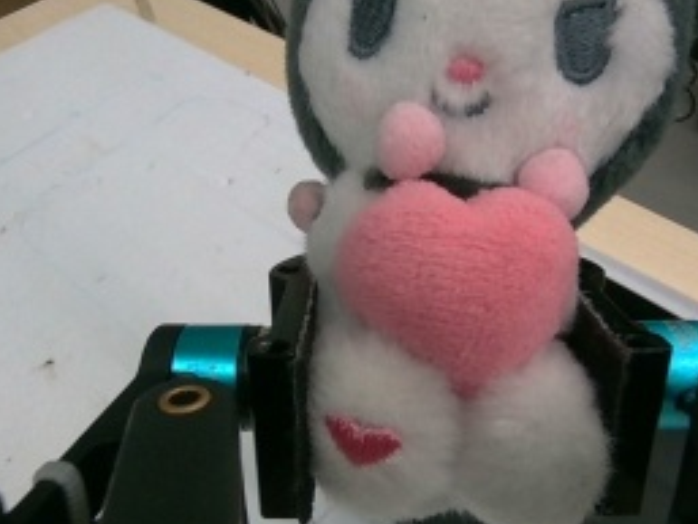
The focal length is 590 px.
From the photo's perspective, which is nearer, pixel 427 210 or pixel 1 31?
pixel 427 210

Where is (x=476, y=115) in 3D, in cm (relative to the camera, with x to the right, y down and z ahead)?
(1.8, -2.0, 8.1)

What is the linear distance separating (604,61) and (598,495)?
59 mm

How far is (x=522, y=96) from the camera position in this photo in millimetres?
79

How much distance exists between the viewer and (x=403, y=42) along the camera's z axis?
0.080m

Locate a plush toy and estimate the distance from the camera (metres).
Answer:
(460, 223), 0.074 metres

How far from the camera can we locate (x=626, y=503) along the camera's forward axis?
79 mm

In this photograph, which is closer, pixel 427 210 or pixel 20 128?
pixel 427 210

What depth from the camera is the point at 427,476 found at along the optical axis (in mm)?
77

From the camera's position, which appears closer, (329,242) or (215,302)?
(329,242)

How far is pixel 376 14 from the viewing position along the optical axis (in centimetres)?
8.1

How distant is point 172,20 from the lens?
56.7cm

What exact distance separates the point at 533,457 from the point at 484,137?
0.142 feet

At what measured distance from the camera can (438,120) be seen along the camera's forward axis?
0.081m

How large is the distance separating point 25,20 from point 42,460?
1.519 feet

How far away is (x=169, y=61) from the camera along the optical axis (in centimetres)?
49.0

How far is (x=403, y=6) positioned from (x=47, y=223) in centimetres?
36.2

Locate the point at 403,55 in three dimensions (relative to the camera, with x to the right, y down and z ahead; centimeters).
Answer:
(0.7, -2.8, 8.0)
